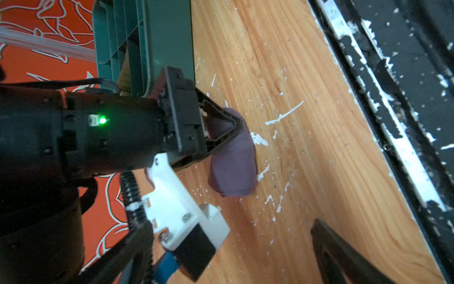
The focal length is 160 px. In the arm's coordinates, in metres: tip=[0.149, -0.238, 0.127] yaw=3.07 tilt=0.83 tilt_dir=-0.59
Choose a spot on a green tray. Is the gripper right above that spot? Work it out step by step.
Green tray: pixel (149, 27)
Where the gripper would land: (298, 178)
Gap right in the image ≈ -0.167 m
Gap up in the image ≈ 0.176 m
Image right, in the arm's axes = (cos(yaw), sin(yaw)) = (cos(3.07), sin(3.07)) = (-0.997, 0.072)
Image up, in the arm's axes = (-sin(yaw), cos(yaw)) = (-0.072, -0.997)
Move = gap right × image right + gap up × image up = -0.167 × (-0.997, 0.072) + 0.176 × (-0.072, -0.997) = (0.154, -0.187) m
Target = tip + move = (0.149, -0.238) + (0.154, -0.187) = (0.303, -0.425) m
Length of the move = √(0.154² + (-0.187)²) = 0.242 m
Lined up (within 0.02 m)? 0.242 ≥ 0.02, so no
